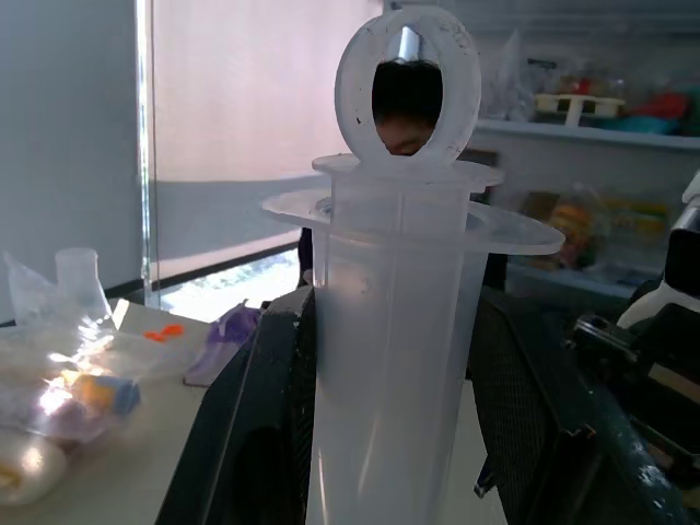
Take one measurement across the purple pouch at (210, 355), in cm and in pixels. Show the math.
True span ≈ 12.5 cm
Edge pixels: (188, 384), (248, 307)
Span in the image = √((248 − 188)² + (384 − 307)²) = 98 px
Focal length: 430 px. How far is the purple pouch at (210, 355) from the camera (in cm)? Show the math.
Depth = focal length × true span ÷ span in the image = 430 × 12.5 ÷ 98 = 54.8 cm
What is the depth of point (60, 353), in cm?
41.6
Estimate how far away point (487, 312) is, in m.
0.084
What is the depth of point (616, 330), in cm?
15.9
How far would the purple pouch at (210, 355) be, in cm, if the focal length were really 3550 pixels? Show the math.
Depth = focal length × true span ÷ span in the image = 3550 × 12.5 ÷ 98 = 452.8 cm
